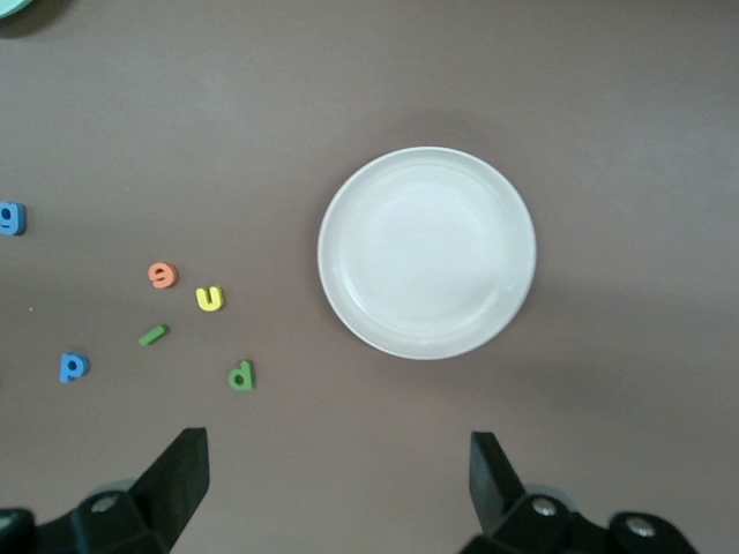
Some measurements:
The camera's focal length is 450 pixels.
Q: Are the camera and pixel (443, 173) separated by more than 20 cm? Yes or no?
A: Yes.
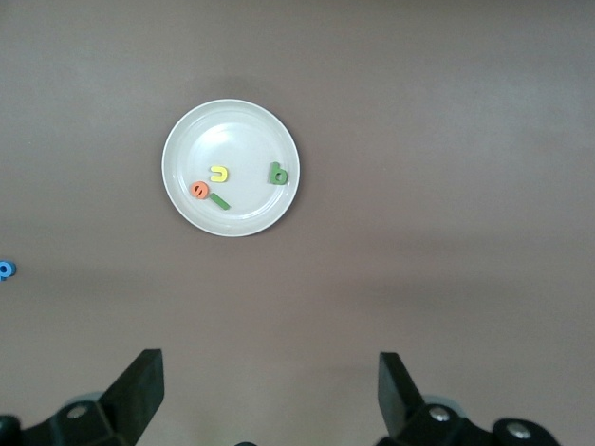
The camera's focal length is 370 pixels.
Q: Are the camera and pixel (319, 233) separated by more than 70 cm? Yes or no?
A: No.
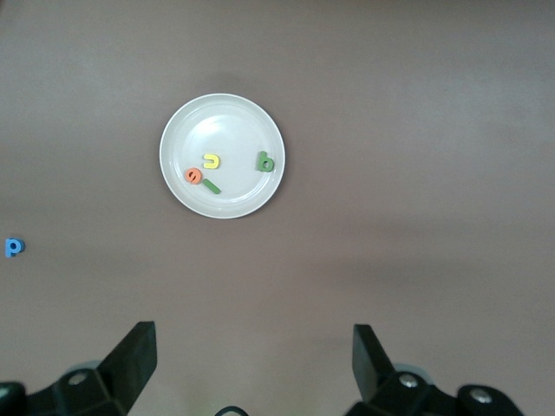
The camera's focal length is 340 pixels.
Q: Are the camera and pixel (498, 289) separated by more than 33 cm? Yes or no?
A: Yes.
